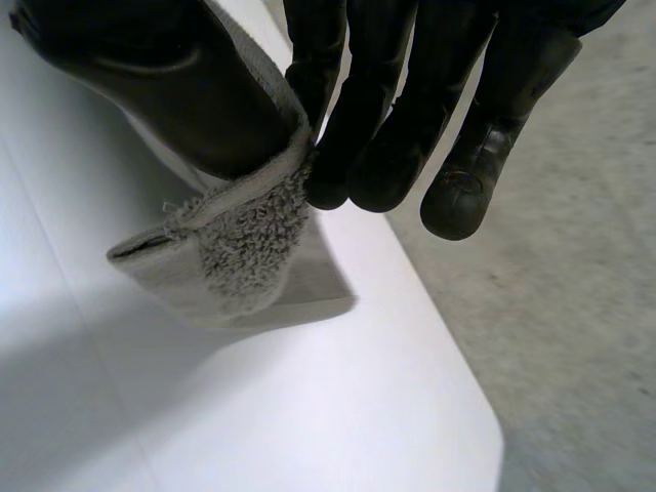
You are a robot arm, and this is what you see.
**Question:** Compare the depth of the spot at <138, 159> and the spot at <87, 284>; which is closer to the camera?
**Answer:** spot at <87, 284>

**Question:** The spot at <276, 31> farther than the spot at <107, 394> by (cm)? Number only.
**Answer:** 52.1

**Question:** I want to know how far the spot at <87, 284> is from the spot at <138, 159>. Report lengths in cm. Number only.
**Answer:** 12.8

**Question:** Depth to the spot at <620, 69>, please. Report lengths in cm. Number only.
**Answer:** 52.3

